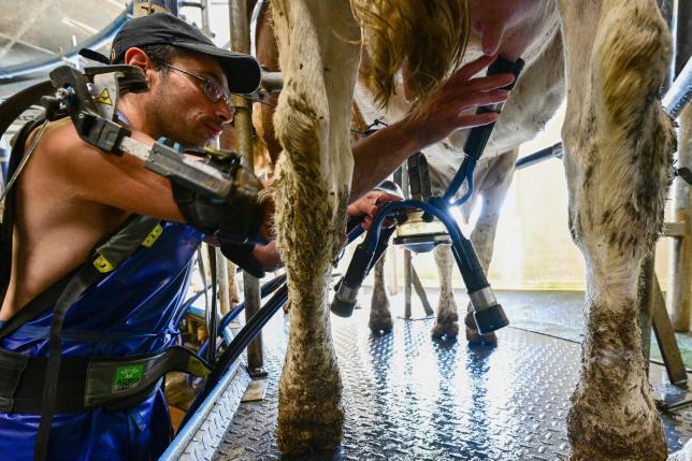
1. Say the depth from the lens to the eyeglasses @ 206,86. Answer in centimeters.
About 93.1 cm
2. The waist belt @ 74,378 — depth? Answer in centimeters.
About 78.3 cm
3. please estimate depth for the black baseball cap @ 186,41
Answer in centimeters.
About 90.4 cm
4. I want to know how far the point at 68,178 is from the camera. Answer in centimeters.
About 74.4 cm
